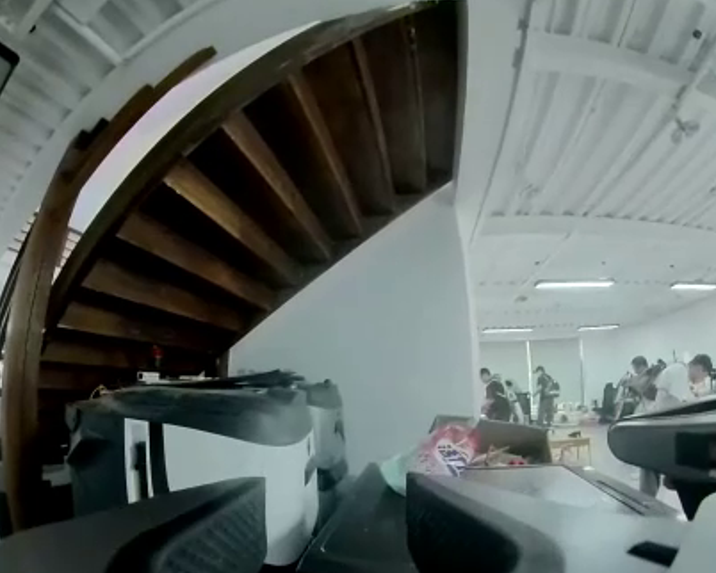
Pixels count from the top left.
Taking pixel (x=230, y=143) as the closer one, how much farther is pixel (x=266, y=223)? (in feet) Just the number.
1.8
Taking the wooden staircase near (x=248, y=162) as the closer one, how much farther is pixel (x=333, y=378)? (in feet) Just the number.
2.4
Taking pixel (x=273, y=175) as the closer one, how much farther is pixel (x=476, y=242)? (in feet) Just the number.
5.5
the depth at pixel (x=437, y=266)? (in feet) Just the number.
6.4
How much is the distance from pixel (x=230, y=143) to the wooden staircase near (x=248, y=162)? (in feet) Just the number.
0.4
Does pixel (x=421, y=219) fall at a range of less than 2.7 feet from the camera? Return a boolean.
False
